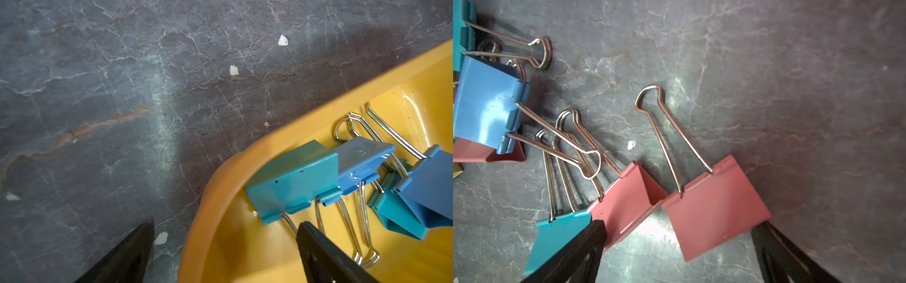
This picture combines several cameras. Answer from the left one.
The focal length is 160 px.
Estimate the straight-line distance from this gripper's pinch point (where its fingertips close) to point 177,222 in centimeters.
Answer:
3.2

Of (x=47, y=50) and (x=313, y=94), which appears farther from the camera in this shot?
(x=313, y=94)

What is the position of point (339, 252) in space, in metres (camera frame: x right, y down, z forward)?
(0.050, 0.046, 0.069)

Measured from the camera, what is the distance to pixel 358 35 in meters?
0.145

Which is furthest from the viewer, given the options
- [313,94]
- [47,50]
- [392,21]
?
[392,21]

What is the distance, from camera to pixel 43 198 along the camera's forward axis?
8.7 cm

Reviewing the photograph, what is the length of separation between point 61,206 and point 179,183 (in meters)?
0.064

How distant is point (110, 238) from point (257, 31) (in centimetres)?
16.3

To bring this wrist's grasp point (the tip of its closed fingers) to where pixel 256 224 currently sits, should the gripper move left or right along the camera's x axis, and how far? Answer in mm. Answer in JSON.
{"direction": "right", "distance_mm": 21}

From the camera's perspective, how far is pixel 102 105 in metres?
0.095

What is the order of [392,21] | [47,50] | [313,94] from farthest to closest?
1. [392,21]
2. [313,94]
3. [47,50]

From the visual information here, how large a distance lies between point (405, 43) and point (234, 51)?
0.600 feet

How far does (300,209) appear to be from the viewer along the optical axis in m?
0.100

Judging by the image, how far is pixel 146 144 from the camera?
0.100m

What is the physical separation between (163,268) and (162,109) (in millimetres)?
95

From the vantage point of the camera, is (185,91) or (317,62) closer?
(185,91)

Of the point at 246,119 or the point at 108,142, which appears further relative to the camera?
the point at 246,119

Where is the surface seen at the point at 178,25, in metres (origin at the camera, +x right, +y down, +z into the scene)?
(-0.032, -0.073, 0.107)

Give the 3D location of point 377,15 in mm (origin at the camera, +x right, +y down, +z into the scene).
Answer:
(146, -112, 151)

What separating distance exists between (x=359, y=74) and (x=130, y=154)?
19.7 cm

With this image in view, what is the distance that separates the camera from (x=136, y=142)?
0.099 m

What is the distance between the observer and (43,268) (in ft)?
0.282

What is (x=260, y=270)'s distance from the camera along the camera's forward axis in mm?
109

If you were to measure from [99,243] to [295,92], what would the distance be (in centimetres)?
16.3

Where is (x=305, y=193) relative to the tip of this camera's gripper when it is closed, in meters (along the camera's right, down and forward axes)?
(0.049, -0.020, 0.002)

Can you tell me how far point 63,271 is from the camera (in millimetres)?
88

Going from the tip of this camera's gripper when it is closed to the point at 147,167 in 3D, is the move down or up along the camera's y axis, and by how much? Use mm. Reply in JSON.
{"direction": "up", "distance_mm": 34}
